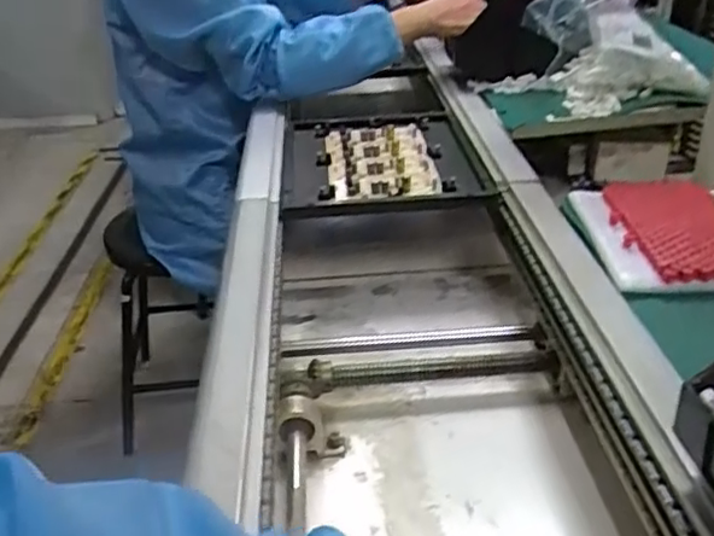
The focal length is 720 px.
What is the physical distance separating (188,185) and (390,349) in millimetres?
618

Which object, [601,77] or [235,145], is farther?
[235,145]

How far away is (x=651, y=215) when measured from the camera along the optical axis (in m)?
0.68

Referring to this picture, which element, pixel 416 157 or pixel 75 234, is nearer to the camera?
pixel 416 157

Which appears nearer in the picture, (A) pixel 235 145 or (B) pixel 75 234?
(A) pixel 235 145

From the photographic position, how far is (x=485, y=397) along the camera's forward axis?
2.165ft

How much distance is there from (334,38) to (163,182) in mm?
381

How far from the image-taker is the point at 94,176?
96.64 inches

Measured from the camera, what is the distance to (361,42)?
41.21 inches

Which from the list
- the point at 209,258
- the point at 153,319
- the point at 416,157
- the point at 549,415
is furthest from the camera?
the point at 153,319

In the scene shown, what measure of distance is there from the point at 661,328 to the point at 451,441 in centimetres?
20.1

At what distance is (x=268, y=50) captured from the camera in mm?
1043

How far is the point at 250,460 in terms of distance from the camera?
454 millimetres

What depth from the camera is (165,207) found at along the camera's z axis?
4.004 ft

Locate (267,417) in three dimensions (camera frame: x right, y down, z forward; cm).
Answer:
(-6.2, 10.3, 49.8)

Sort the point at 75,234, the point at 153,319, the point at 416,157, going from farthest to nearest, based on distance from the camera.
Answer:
the point at 75,234, the point at 153,319, the point at 416,157

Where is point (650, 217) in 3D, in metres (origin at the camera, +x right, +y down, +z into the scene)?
(0.276, -0.047, 0.675)

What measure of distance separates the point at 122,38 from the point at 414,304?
25.64 inches

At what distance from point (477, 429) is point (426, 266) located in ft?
1.18

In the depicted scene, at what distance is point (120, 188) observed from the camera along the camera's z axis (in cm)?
230.0

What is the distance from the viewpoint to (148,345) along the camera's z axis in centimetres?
166.6

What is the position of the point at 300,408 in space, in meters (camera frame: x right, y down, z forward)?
(-0.045, 0.113, 0.579)

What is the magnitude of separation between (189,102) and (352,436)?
67.6cm
